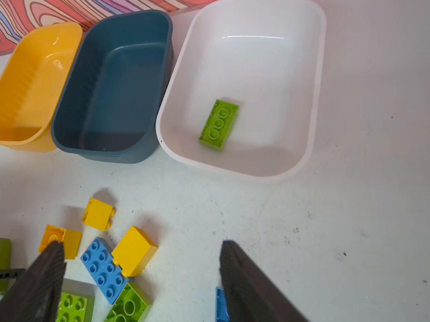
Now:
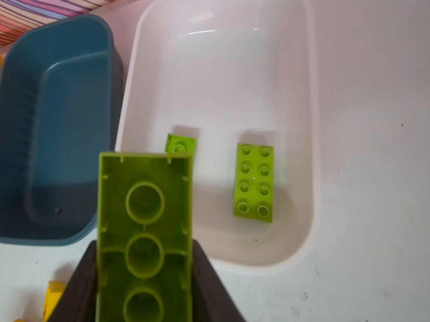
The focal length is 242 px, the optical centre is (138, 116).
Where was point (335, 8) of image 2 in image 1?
[350, 31]
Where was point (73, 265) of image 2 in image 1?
[109, 189]
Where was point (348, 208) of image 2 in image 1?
[340, 172]
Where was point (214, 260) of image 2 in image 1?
[228, 172]
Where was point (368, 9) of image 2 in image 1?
[376, 35]
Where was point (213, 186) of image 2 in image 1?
[233, 144]
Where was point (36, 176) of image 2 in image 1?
[90, 124]
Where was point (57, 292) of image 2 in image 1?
[99, 201]
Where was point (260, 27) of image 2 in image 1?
[287, 36]
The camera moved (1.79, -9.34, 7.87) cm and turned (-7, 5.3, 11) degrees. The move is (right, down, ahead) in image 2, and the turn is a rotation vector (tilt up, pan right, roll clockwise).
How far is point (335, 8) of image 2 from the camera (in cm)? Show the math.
Same point in image 1: (350, 31)
Lens distortion: small, but non-square pixels can throw off triangulation
Depth by eye ≈ 26.5 cm
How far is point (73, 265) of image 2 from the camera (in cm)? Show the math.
Same point in image 1: (109, 189)
Lens distortion: small, but non-square pixels can throw off triangulation
Depth by eye ≈ 27.9 cm
